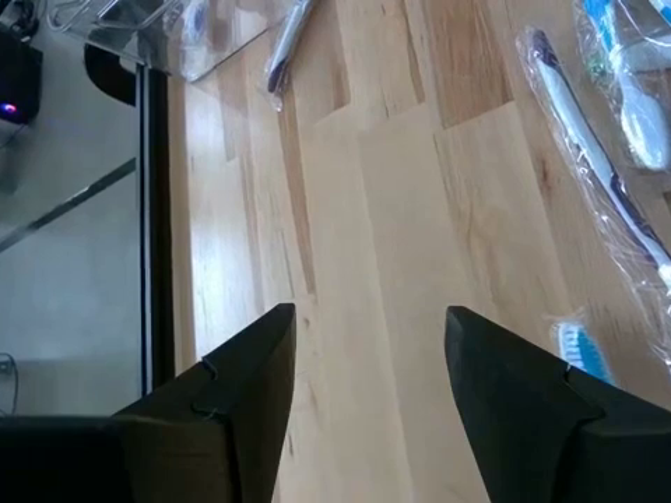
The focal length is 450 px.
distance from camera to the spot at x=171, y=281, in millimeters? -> about 367 mm
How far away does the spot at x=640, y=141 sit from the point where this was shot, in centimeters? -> about 18.1 cm
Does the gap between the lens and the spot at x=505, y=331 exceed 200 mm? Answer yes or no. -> no
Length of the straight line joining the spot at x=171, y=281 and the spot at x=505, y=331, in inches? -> about 12.7 in
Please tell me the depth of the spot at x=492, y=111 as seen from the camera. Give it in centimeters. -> about 23.4 cm
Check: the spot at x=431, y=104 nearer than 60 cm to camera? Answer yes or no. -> yes
